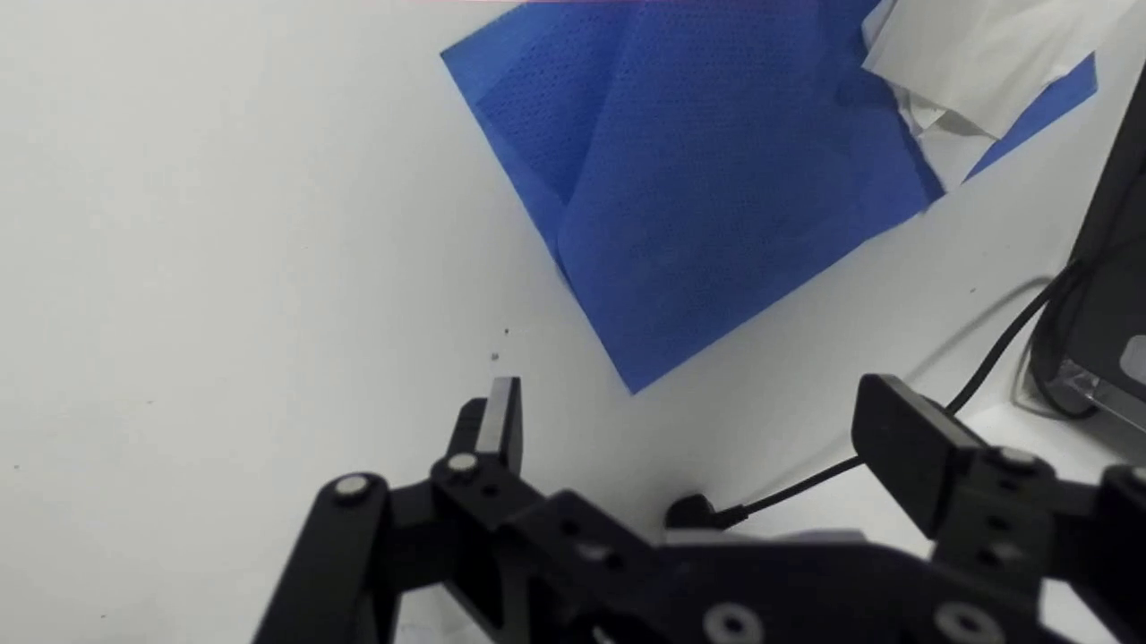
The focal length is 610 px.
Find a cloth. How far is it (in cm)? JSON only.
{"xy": [702, 141], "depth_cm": 33.1}
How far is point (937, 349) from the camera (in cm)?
52.6
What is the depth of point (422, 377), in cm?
35.3
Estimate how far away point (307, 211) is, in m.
0.284
